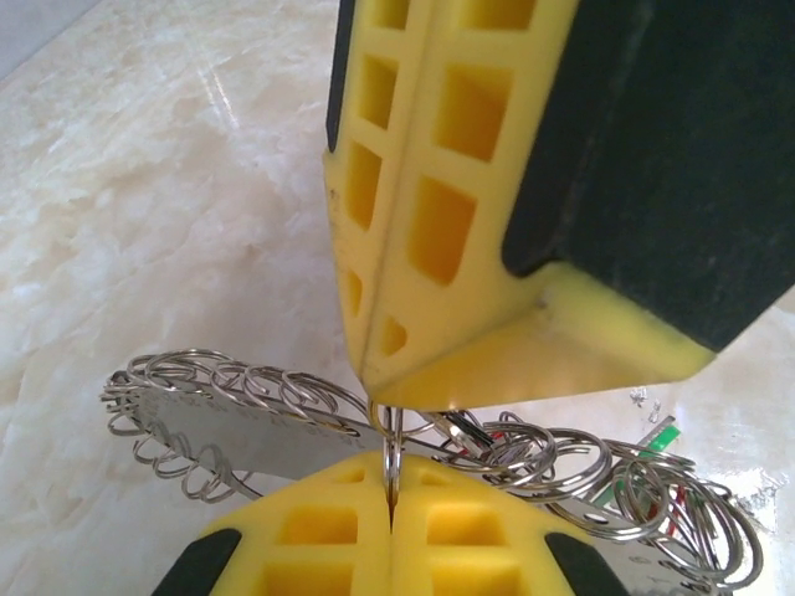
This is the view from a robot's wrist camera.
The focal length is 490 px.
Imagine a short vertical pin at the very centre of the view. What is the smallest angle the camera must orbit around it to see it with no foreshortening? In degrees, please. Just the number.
54
